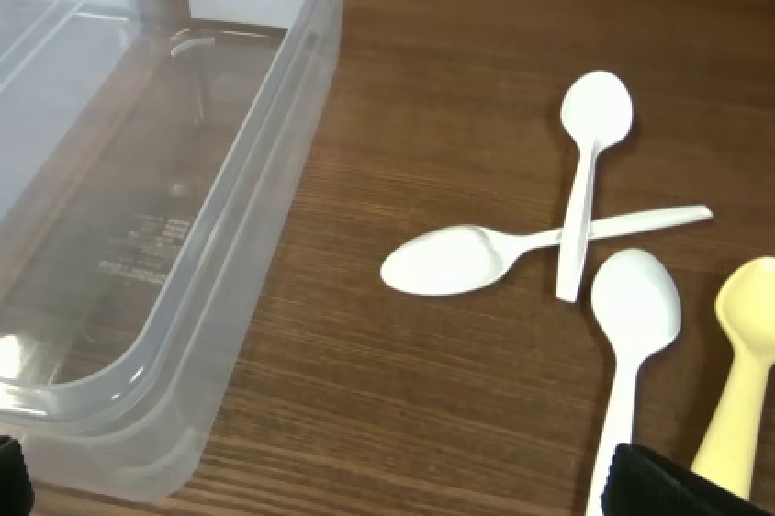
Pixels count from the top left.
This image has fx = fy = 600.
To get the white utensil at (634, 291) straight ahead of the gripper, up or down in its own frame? Down
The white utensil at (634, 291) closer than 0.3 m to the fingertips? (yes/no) Yes
